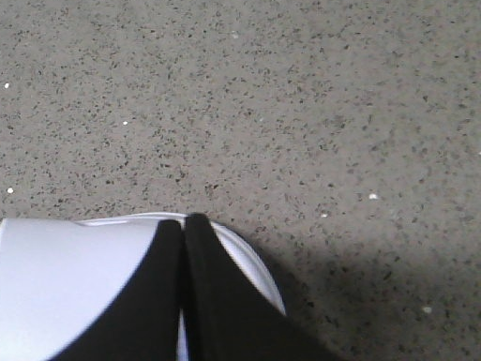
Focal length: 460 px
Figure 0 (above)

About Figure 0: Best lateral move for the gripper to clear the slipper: right.
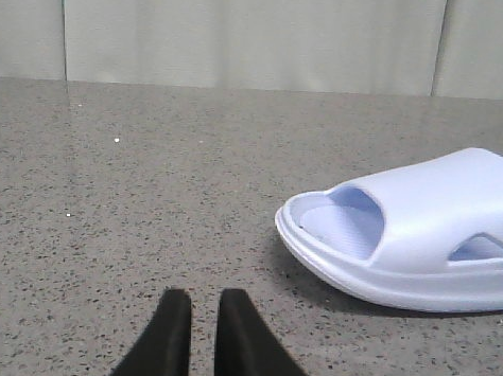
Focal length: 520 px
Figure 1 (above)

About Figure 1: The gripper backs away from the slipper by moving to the left.
